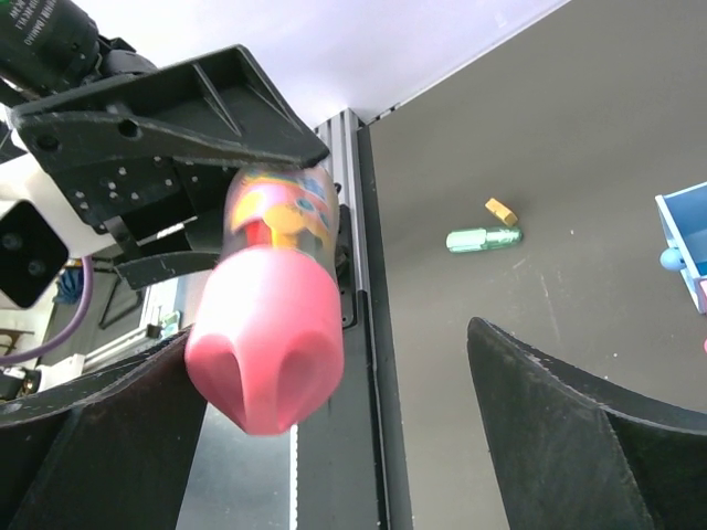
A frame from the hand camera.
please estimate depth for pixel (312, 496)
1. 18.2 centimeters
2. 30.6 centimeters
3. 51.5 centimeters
3. 51.5 centimeters
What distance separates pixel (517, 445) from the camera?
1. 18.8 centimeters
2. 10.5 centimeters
2. 10.5 centimeters
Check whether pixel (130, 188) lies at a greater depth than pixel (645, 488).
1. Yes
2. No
1. Yes
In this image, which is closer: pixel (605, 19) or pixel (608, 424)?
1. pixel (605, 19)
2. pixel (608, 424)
2. pixel (608, 424)
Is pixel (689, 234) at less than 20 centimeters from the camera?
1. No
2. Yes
1. No
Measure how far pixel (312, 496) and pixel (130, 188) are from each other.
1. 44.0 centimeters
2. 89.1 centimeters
1. 44.0 centimeters
